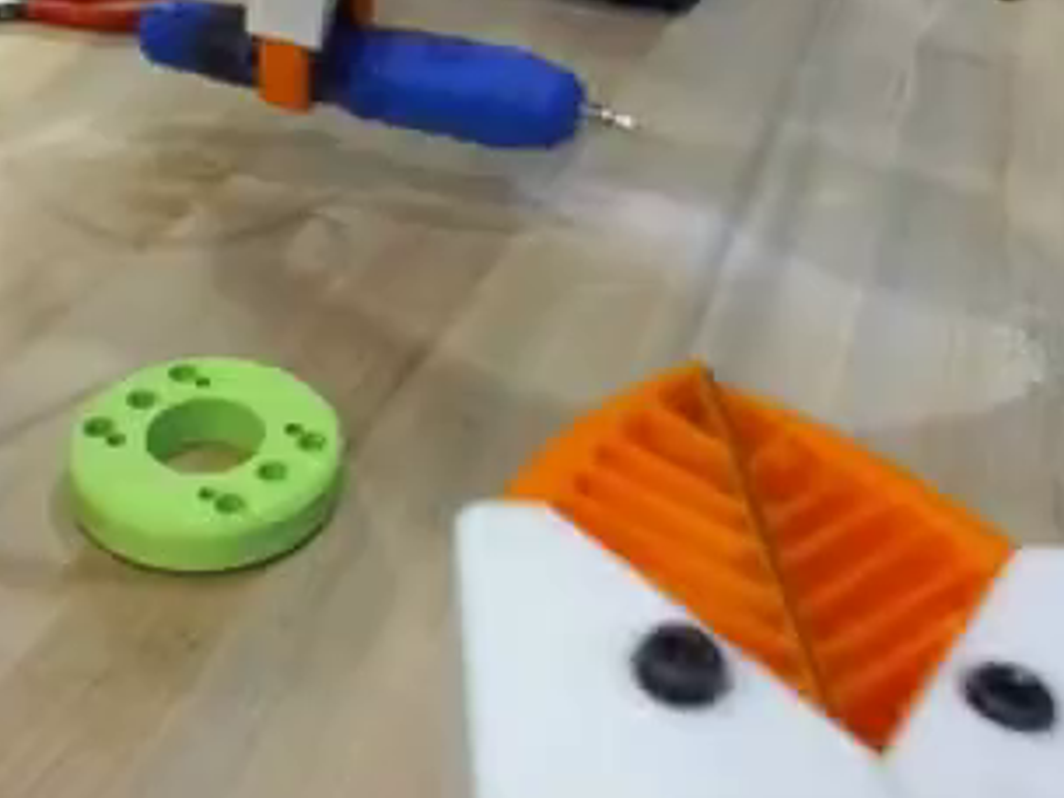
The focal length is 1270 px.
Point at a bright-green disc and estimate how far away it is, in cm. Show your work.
Pixel: (208, 442)
Edges: (71, 465), (341, 465)
Size in the image = 341 - 71 = 270 px
Actual size ≈ 8.4 cm
Depth = focal length * actual size / size in the image = 1270 * 8.4 / 270 = 39.5 cm
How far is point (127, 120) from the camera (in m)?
0.638
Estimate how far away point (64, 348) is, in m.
0.480
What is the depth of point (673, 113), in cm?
67.0
